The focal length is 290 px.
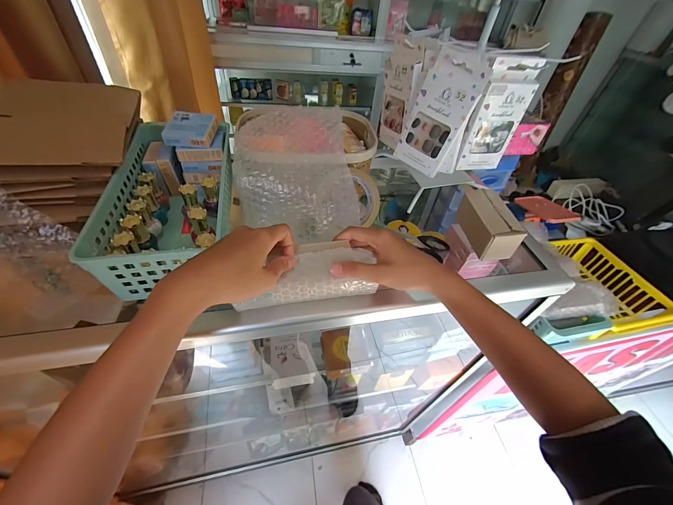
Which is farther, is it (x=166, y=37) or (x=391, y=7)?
(x=391, y=7)

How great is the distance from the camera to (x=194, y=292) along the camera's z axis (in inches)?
8.92

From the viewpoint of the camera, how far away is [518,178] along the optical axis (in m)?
2.210

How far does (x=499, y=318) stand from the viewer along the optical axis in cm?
29.7

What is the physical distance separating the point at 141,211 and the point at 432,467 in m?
1.303

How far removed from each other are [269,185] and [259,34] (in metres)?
1.601

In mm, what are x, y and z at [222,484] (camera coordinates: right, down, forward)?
(-409, 832, 1040)

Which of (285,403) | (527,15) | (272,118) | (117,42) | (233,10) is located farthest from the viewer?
(527,15)

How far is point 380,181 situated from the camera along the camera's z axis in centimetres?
209.5

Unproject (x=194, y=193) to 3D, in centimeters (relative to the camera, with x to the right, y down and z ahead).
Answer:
(-19.7, -8.2, 40.4)

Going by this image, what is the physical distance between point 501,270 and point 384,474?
0.989 m

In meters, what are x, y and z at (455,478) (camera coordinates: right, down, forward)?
(0.440, 0.839, 1.076)

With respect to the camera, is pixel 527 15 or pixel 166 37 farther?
pixel 527 15

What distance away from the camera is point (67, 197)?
1.171 feet

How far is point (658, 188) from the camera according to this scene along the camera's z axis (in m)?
0.832

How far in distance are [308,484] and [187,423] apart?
0.501 meters

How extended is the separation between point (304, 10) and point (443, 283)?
190.2cm

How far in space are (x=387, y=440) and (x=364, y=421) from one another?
9.99 inches

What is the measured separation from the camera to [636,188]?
0.949 meters

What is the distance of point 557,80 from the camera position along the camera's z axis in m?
1.924

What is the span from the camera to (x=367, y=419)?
102.8 cm

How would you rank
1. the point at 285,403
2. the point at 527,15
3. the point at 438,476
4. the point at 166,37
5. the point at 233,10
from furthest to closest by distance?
the point at 527,15 > the point at 233,10 > the point at 438,476 > the point at 166,37 > the point at 285,403

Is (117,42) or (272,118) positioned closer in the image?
(272,118)
